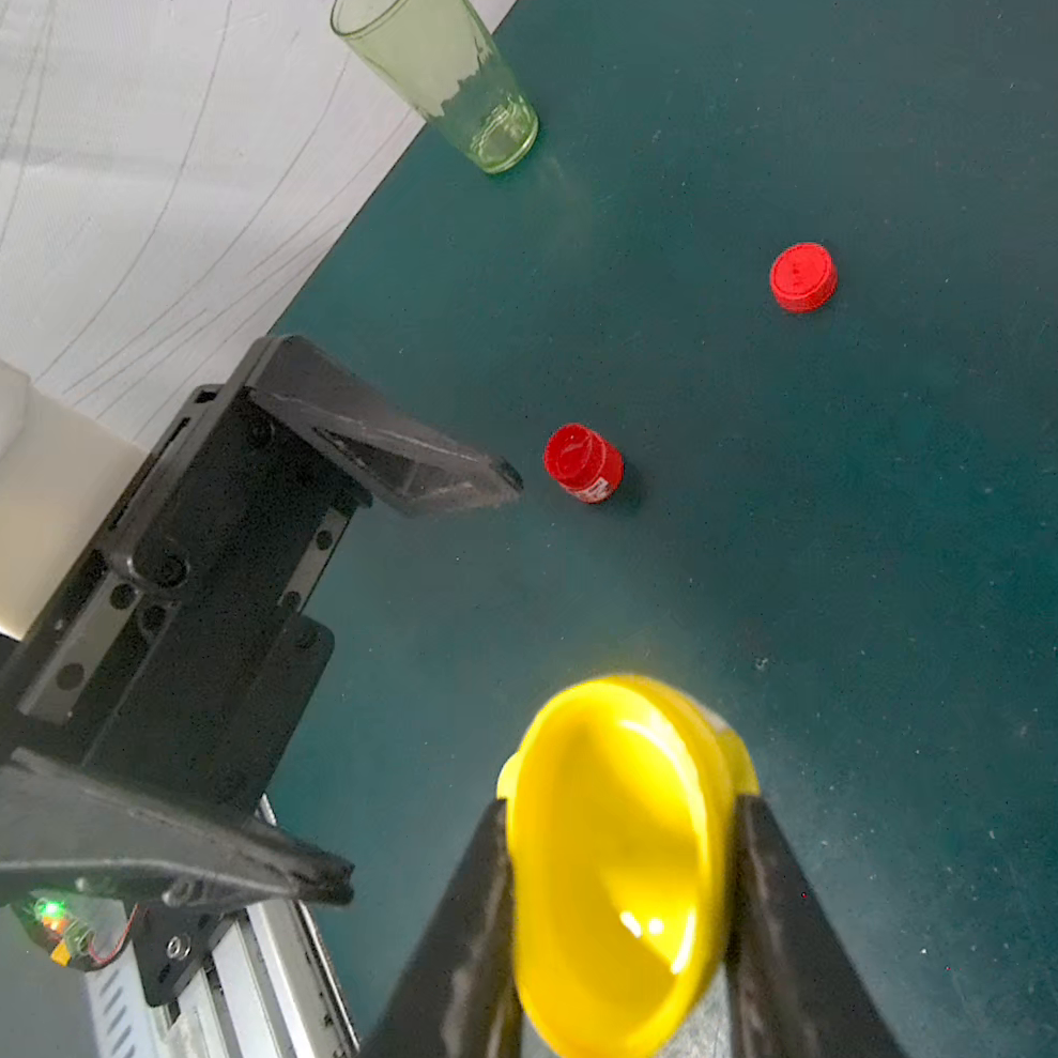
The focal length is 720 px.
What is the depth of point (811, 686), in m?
0.313
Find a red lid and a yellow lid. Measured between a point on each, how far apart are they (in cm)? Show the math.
Red lid: at (801, 274), depth ≈ 38.6 cm
Yellow lid: at (624, 778), depth ≈ 8.5 cm
Difference in the image plane ≈ 15.4 cm
Depth difference = 38.6 − 8.5 = 30.1 cm
Distance = √(difference in the image plane² + depth difference²) = √(15.4² + 30.1²) = 33.8 cm
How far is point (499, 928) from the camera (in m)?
0.079
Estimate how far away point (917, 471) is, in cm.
32.9
